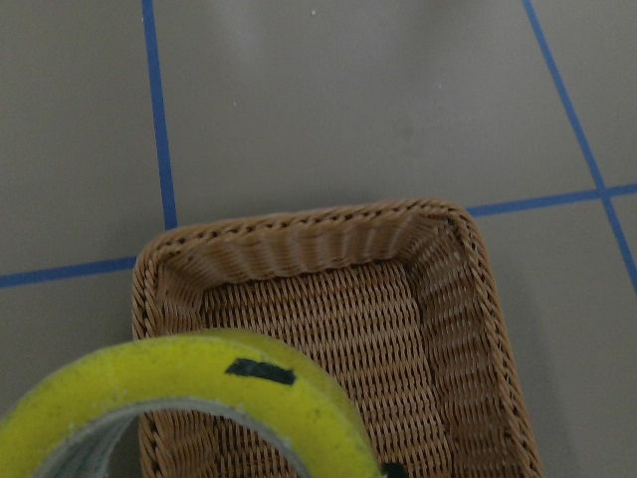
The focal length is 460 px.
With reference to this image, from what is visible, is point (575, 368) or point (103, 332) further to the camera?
point (575, 368)

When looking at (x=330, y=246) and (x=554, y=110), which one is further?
(x=554, y=110)

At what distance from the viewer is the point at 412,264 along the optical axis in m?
0.38

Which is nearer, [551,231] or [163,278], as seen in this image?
[163,278]

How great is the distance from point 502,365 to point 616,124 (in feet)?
1.02

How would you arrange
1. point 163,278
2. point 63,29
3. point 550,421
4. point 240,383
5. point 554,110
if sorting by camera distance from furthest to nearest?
point 554,110 > point 63,29 > point 550,421 > point 163,278 > point 240,383

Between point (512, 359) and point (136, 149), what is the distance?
0.34 metres

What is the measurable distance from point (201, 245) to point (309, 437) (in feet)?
0.75

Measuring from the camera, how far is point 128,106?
406 millimetres

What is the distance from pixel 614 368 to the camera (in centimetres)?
39.8

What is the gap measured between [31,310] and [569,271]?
1.479ft

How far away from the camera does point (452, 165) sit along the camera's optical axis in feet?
1.41

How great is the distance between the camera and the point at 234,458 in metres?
0.33

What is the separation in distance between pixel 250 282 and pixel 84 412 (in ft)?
0.86

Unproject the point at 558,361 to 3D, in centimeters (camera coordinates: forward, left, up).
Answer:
(39.3, -20.5, -10.3)

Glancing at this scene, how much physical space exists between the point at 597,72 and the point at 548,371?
0.32 m

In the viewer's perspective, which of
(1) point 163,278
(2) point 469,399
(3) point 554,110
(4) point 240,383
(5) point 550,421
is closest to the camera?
(4) point 240,383

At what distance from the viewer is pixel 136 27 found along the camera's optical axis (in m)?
0.43

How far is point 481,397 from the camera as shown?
1.067 ft

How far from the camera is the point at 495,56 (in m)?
0.47

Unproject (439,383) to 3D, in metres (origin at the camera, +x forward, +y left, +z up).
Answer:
(0.357, -0.093, -0.110)

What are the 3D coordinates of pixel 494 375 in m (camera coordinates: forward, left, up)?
(0.316, -0.120, -0.092)

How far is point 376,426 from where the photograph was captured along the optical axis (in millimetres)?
346
